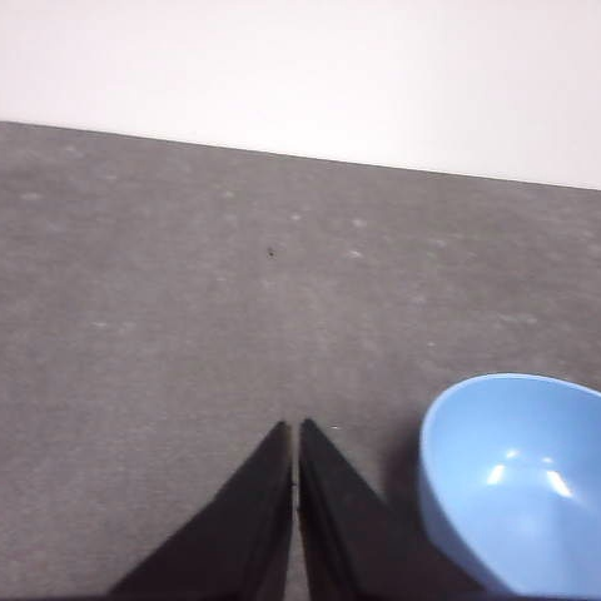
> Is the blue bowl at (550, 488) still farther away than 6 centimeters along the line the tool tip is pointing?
yes
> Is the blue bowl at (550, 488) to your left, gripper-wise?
no
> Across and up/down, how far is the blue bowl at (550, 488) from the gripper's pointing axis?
12.6 centimeters to the right, then 11.7 centimeters down
